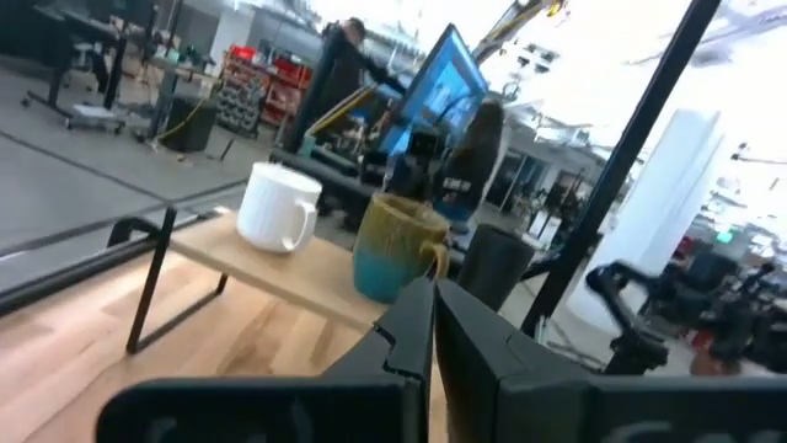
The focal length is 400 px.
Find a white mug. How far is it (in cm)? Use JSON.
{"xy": [277, 214], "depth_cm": 47.0}
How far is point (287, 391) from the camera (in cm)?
3.5
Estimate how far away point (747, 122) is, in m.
3.570
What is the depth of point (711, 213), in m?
3.847
